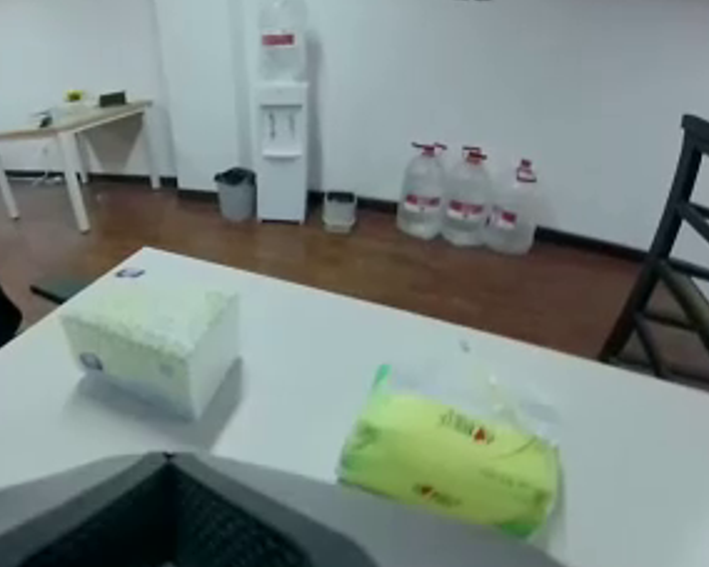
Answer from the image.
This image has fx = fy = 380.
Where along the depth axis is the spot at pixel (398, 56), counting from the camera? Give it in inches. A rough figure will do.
80 inches
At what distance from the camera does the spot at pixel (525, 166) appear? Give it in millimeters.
2071 millimeters
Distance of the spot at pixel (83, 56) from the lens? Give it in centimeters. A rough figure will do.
218 centimeters
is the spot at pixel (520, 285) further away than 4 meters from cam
no
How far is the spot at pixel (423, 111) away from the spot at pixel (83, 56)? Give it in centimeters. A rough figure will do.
258 centimeters
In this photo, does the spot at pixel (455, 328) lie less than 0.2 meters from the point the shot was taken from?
no
